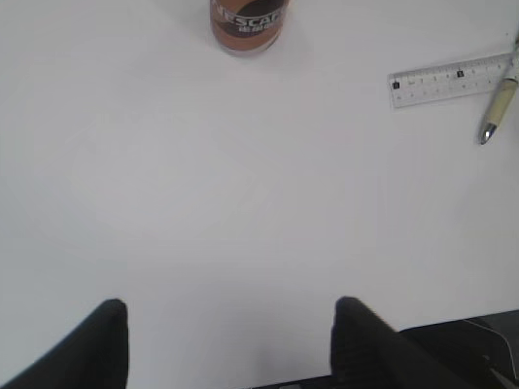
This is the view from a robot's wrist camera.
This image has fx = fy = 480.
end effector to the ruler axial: 11.8 inches
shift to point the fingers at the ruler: Right by 8.0 inches, up by 1.2 inches
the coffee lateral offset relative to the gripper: Right by 0.5 inches
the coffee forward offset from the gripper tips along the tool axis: 9.7 inches
